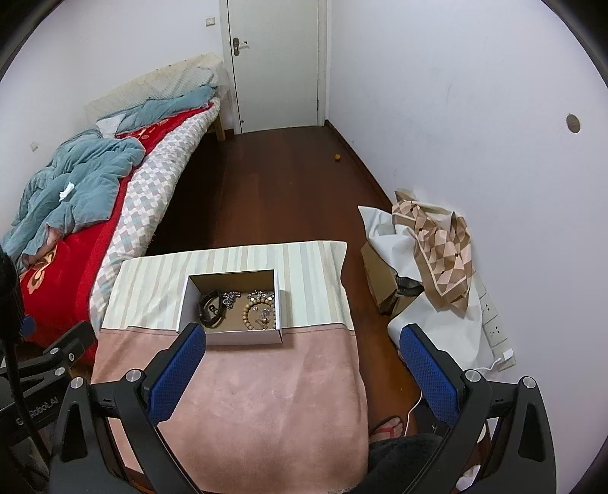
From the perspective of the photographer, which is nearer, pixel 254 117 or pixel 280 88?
pixel 280 88

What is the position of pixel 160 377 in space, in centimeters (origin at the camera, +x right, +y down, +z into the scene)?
(-5.3, 4.4, 6.7)

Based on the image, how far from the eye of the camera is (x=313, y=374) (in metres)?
0.38

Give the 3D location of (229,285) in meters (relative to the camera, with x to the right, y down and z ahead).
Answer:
(-0.147, 0.055, 0.458)

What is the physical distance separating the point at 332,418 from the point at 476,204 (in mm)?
745

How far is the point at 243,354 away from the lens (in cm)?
39.9

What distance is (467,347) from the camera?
59.6 cm

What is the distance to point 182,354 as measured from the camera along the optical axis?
0.09 metres

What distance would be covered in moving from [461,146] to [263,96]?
1950 mm

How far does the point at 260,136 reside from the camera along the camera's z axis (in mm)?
2052

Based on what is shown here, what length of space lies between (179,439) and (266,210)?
1.21 meters

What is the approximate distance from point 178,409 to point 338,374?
306 mm

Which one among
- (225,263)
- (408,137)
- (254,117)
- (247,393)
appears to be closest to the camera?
(247,393)

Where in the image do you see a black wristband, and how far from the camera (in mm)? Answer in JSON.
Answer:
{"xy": [211, 306], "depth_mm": 454}

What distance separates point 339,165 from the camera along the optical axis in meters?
1.66

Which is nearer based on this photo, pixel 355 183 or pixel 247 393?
pixel 247 393

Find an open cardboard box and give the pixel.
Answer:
[274,300]

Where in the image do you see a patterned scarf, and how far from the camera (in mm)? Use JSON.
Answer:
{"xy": [441, 243], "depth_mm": 704}

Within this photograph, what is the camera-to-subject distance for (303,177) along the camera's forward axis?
1.54 meters

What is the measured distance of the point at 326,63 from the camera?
164.5cm

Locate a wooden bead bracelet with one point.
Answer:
(258, 315)
